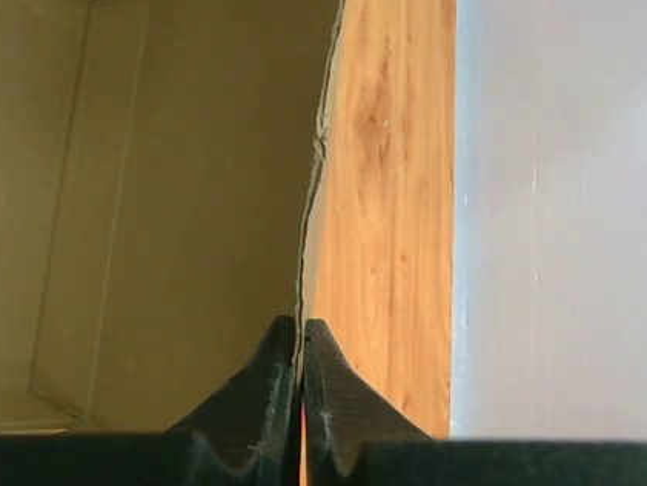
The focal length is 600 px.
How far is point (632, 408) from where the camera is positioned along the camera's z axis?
0.58 m

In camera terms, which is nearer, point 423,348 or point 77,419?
point 77,419

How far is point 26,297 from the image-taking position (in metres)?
0.33

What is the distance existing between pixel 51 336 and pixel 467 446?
33.5cm

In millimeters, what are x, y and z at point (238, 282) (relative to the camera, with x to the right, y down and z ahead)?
(-29, 13, 201)

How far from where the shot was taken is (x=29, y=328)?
334mm

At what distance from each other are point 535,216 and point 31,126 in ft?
1.66

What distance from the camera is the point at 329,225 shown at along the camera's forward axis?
0.54 m

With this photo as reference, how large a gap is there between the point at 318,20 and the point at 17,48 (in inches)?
9.00

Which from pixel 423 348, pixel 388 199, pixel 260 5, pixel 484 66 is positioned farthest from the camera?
pixel 484 66

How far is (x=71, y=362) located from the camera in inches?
12.00

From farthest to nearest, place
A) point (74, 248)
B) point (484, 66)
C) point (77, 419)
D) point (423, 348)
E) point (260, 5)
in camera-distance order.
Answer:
1. point (484, 66)
2. point (423, 348)
3. point (74, 248)
4. point (77, 419)
5. point (260, 5)

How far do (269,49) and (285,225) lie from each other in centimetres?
6.6

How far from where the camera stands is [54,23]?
0.34 m

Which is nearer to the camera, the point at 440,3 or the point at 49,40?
the point at 49,40

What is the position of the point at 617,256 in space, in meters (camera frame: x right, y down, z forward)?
(0.289, 0.013, 0.595)

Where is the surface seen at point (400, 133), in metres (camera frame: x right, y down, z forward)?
(0.078, -0.112, 0.616)

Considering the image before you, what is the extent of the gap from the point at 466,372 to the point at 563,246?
0.18 metres

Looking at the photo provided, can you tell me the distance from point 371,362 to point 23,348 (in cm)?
33.3

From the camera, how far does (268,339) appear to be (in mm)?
128

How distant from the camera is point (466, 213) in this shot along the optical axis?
70.2 centimetres

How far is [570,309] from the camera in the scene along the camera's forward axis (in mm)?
622

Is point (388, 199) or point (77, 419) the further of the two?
point (388, 199)
